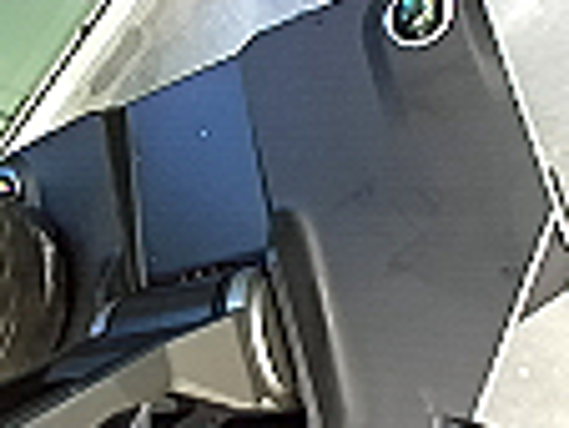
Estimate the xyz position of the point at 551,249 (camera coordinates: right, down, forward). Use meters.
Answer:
(0.212, 0.029, 0.392)

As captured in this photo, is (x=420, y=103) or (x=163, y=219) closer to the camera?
(x=420, y=103)

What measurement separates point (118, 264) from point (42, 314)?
0.325 feet

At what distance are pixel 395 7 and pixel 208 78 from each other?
0.720 feet

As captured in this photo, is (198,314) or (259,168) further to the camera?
(259,168)

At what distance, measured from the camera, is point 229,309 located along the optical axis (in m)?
0.35

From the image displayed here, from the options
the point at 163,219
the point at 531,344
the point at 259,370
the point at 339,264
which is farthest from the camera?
the point at 531,344

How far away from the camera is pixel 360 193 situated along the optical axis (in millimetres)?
440

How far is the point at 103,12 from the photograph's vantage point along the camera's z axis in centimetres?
86.6

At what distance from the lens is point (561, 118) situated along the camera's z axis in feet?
2.19

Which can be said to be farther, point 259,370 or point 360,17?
point 360,17

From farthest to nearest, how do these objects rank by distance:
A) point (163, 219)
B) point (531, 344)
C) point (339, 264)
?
point (531, 344) > point (163, 219) > point (339, 264)

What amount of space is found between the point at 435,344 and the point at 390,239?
0.10m

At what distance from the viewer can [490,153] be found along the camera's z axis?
41.9 centimetres

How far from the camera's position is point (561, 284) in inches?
15.81

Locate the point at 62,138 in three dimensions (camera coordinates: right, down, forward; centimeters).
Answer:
(-28.8, -9.9, 56.5)

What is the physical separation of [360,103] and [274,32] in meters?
0.12

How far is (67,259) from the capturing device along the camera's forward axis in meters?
0.54

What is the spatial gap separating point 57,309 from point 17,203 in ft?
0.45

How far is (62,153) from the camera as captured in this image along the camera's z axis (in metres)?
0.56

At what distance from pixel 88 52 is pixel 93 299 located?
0.57m

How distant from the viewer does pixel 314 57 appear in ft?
1.51

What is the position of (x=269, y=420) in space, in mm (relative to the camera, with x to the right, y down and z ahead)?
(-14, 185, 405)
